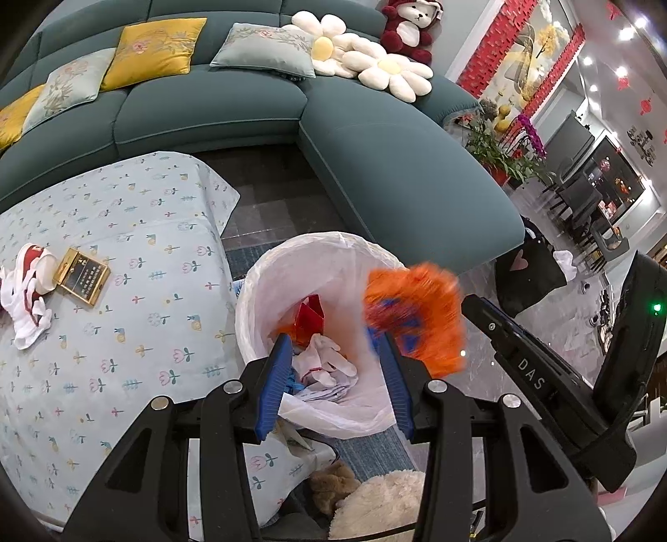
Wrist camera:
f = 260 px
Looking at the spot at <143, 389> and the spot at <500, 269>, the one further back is the spot at <500, 269>.
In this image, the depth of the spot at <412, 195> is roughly 58.4 cm.
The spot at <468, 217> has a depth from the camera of 63.6 cm.
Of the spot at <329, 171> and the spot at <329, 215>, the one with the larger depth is the spot at <329, 215>.
